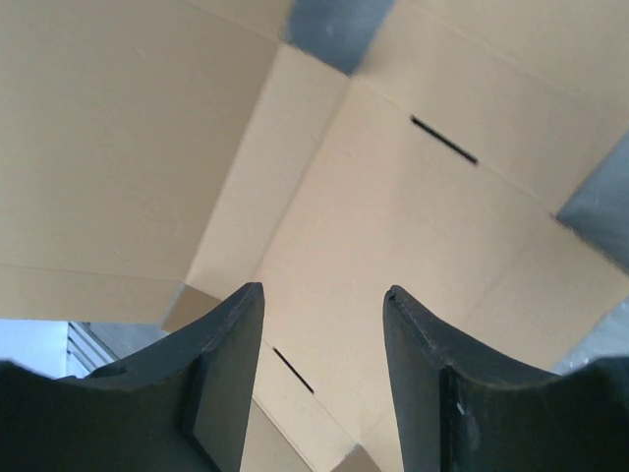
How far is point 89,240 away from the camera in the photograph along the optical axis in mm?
341

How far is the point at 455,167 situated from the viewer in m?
0.306

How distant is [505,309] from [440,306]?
4.8 cm

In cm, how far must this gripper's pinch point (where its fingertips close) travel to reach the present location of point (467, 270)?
18.8

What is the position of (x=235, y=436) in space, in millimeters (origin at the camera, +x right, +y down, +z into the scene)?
(-20, 50, 106)

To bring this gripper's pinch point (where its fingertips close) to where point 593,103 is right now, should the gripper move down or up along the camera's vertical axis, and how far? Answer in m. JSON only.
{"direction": "up", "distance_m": 0.099}

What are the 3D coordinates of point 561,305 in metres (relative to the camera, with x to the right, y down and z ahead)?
(0.157, 0.044, 0.262)

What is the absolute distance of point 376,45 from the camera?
347 millimetres

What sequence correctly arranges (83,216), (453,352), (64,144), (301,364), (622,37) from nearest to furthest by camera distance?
(453,352) < (622,37) < (64,144) < (83,216) < (301,364)

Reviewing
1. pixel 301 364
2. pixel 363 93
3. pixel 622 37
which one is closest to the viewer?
pixel 622 37

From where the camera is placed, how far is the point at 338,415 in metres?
0.392

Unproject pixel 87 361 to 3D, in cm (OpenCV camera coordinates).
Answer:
(-41.7, 23.1, 79.0)

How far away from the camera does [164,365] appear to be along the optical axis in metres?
0.078

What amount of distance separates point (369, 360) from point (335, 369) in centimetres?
4.1

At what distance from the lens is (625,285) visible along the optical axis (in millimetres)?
239

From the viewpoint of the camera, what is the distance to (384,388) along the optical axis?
35.6 centimetres

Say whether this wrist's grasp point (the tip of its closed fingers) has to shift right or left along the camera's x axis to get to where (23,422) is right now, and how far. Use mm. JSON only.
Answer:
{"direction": "left", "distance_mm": 28}

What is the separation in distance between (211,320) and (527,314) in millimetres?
239

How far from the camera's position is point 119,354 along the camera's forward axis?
703 millimetres

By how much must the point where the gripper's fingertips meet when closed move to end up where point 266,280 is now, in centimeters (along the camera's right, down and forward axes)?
(-5.2, 2.7, 30.0)

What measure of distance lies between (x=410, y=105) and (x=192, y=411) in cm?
30.3

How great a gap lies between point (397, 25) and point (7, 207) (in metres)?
0.319

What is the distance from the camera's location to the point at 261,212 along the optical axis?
413 millimetres

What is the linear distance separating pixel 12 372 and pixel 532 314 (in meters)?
0.295

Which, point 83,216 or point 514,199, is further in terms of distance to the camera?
point 83,216

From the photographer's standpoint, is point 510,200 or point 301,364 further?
point 301,364
